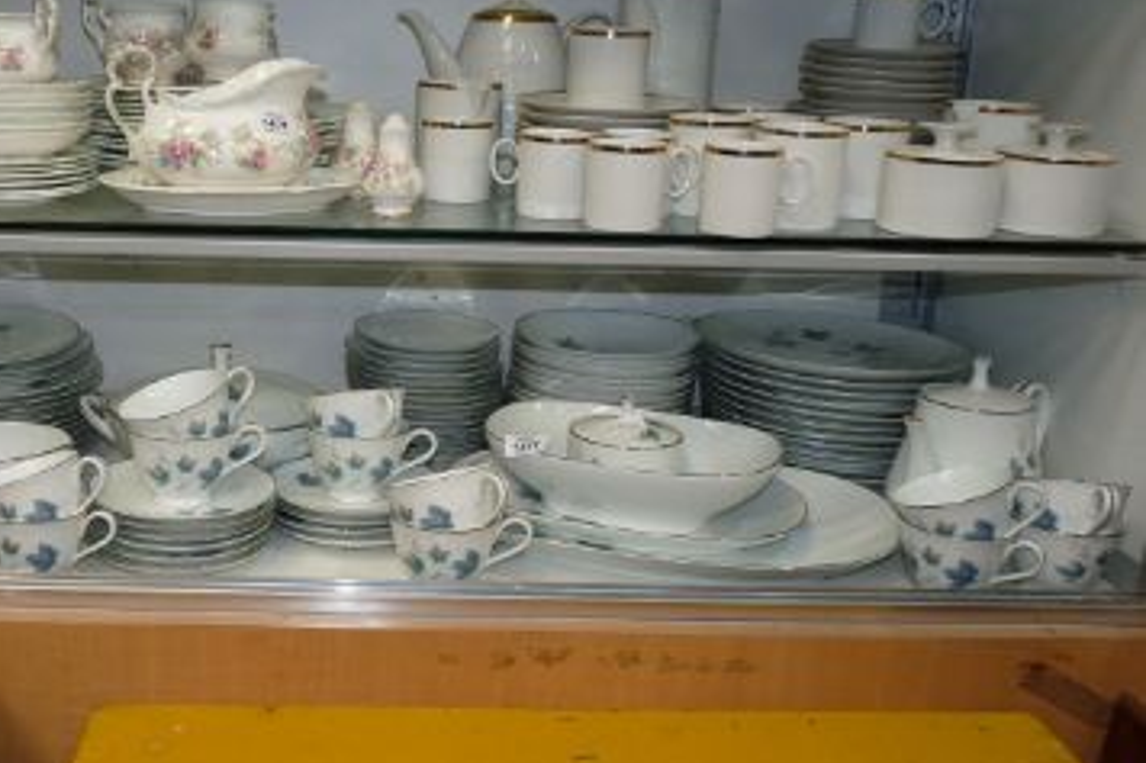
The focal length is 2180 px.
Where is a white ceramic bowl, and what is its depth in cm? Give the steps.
Position in the image: (632, 490)
Edge pixels: (490, 449), (770, 481)
Apparent span = sqrt((770 - 490)**2 + (481 - 449)**2) = 282 px
Physical span ~ 25.2 cm
Depth = focal length * physical span / apparent span = 2180 * 25.2 / 282 = 194.8 cm
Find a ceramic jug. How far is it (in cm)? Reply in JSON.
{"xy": [674, 14], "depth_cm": 202.8}
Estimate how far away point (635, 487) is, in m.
1.925
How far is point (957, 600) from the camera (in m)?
1.902
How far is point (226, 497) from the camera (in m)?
1.957
